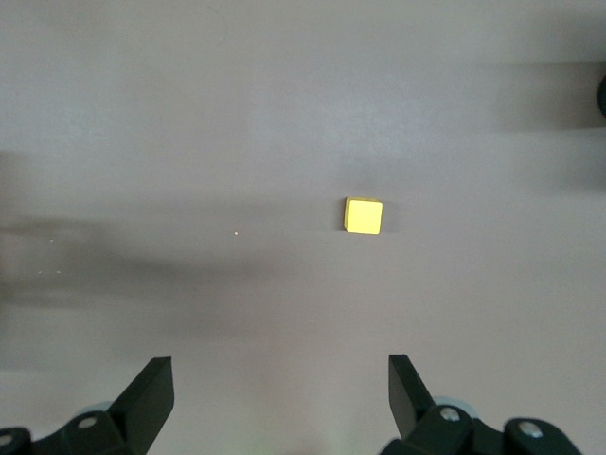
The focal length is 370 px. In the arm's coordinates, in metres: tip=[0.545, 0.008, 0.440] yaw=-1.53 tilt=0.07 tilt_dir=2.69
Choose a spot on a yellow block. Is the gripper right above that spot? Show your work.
Yellow block: pixel (363, 210)
Where the gripper would land: (304, 218)
Error right in the picture ≈ 0.090 m
Error up in the picture ≈ 0.016 m
Picture right, in the arm's axes = (cos(yaw), sin(yaw)) = (cos(-1.53), sin(-1.53)) = (0.041, -0.999)
Picture up, in the arm's axes = (-sin(yaw), cos(yaw)) = (0.999, 0.041)
Move = error right × picture right + error up × picture up = 0.090 × (0.041, -0.999) + 0.016 × (0.999, 0.041) = (0.020, -0.089) m
Goal = tip + move = (0.545, 0.008) + (0.020, -0.089) = (0.565, -0.081) m
Length of the move = √(0.020² + (-0.089)²) = 0.091 m
Lined up (within 0.02 m)? 0.091 ≥ 0.02, so no
